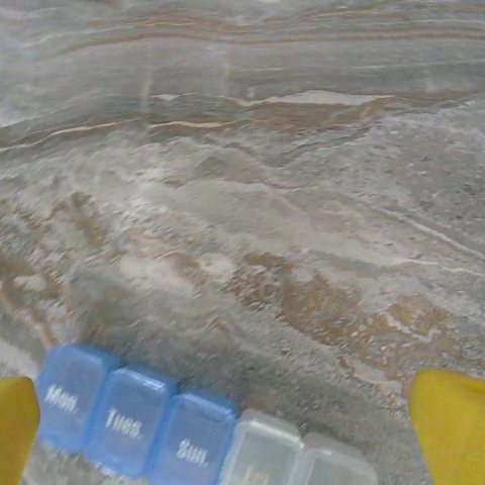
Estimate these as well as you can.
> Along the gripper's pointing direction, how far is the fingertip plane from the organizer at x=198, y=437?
0.040 meters.
